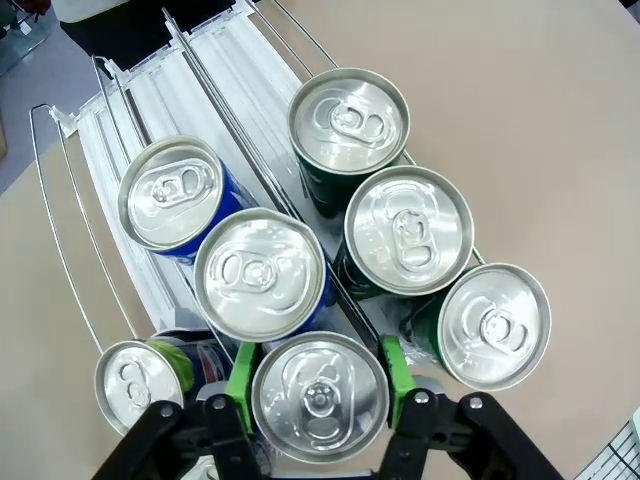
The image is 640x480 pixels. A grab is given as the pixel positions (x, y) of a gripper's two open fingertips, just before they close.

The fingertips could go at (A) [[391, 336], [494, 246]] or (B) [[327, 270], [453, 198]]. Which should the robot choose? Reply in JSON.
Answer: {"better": "A", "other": "blocked"}

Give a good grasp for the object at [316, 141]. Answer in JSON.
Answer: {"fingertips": [[359, 326], [498, 236]]}

